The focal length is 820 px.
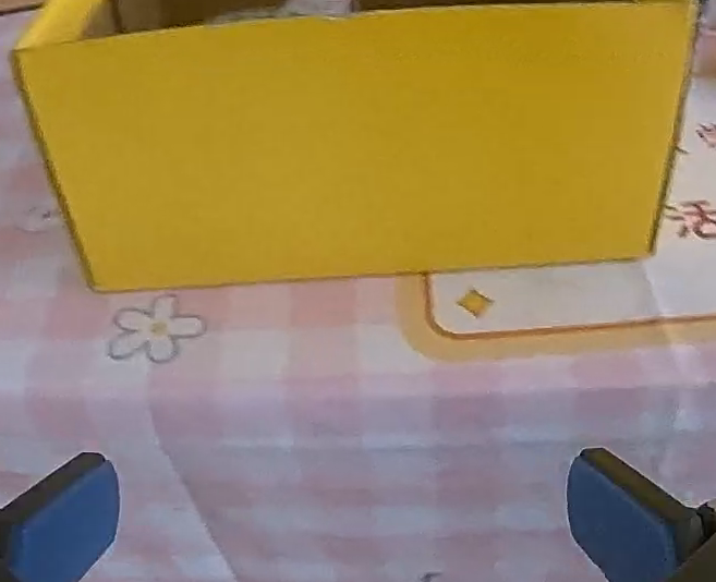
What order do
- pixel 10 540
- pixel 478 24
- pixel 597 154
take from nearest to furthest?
pixel 10 540, pixel 478 24, pixel 597 154

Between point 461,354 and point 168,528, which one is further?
point 168,528

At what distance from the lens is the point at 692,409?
0.944 ft

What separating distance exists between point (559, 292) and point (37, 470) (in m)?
0.23

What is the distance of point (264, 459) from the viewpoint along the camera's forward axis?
1.021ft

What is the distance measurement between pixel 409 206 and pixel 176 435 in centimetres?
12.5

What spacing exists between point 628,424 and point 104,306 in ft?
0.70

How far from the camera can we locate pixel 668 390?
11.19 inches

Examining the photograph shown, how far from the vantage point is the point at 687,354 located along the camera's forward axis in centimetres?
29.2

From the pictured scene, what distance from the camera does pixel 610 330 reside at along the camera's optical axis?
0.995 feet

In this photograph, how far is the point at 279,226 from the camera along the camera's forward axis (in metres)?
0.31

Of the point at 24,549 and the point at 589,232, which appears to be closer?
the point at 24,549

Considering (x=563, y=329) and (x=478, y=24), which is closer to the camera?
(x=478, y=24)

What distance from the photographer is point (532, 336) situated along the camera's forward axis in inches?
11.99

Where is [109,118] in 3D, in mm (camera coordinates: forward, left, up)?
(272, 87, 60)

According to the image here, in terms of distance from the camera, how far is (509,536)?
0.35 m

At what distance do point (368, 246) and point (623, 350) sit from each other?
0.350 ft

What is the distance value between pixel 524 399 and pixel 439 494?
0.06 metres

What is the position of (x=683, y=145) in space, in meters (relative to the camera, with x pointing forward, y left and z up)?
(0.388, -0.167, 0.073)

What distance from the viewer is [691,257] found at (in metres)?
0.33

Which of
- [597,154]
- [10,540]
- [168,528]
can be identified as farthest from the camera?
[168,528]

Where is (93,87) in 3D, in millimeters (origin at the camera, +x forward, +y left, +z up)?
(262, 91, 69)

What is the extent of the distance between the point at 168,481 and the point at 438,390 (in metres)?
0.12
